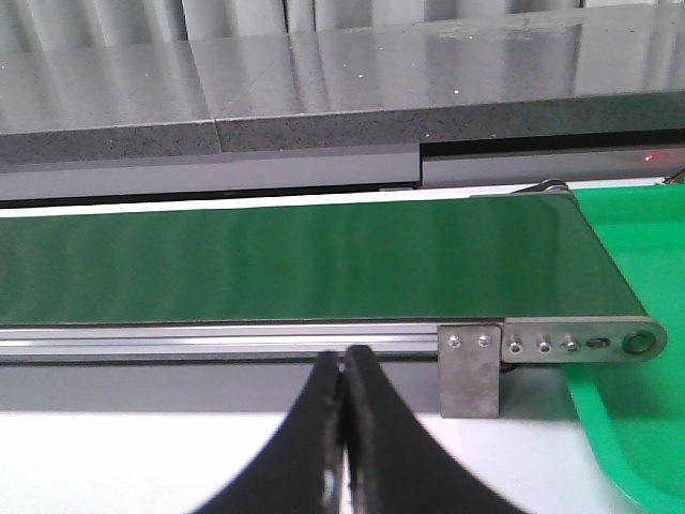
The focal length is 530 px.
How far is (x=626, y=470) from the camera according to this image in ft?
0.795

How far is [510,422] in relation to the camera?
31.0cm

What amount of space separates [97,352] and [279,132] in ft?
1.059

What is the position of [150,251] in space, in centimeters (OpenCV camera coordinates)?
(-13.6, 0.5, 38.1)

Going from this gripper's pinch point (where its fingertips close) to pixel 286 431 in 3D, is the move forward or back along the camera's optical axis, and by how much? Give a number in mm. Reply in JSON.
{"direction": "back", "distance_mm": 36}

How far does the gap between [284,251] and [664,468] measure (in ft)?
0.821

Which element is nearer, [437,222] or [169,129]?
[437,222]

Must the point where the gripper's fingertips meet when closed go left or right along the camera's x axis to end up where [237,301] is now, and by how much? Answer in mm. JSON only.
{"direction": "left", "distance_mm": 65}

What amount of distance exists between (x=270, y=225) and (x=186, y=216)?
75 millimetres

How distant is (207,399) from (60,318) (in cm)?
10.3

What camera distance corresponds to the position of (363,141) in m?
0.567

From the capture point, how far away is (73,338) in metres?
0.316

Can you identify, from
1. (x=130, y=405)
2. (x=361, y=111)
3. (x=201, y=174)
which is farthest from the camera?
(x=201, y=174)

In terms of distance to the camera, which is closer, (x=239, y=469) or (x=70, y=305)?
(x=239, y=469)

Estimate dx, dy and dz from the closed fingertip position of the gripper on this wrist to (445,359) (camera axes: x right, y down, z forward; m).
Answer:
(0.056, 0.032, 0.177)

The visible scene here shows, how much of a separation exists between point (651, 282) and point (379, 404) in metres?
0.400

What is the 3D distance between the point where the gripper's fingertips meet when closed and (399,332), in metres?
0.179

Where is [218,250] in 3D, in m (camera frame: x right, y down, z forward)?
(-0.085, 0.004, 0.373)

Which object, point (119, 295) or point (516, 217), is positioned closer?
point (119, 295)

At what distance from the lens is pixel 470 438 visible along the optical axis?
0.303m

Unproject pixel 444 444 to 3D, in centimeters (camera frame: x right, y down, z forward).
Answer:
(6.0, 11.4, 30.2)

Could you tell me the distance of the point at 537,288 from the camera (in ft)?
0.990

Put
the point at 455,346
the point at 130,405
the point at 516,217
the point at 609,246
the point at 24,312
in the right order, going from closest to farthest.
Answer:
the point at 455,346, the point at 24,312, the point at 130,405, the point at 516,217, the point at 609,246

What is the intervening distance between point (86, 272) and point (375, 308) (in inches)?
8.06

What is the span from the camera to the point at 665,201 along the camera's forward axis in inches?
18.60

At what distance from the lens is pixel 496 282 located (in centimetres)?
31.1

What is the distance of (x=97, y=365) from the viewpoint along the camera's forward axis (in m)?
0.388
